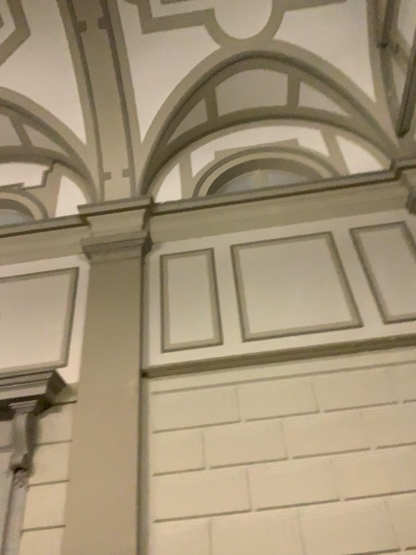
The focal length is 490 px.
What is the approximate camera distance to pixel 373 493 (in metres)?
3.60

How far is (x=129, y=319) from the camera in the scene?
474 cm

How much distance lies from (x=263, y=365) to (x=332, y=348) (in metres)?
0.63

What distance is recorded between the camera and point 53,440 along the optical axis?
4193 mm

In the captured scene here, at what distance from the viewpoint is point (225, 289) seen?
498 cm

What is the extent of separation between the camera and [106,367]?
443cm

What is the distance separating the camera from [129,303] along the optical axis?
4890mm

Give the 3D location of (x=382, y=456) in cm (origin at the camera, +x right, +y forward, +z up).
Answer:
(134, 375, -137)

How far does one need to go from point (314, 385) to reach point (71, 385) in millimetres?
2122

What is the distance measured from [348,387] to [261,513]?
124 cm

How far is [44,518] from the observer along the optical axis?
151 inches

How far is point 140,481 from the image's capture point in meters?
3.90

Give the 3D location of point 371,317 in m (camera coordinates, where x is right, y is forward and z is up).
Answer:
(1.51, 4.51, -0.37)

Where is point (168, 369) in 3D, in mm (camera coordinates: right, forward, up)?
(-364, 4464, -839)

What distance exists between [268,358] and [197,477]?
3.88 feet

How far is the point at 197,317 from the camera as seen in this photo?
480 cm

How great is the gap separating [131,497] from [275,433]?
48.0 inches

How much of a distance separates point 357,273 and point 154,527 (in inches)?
115
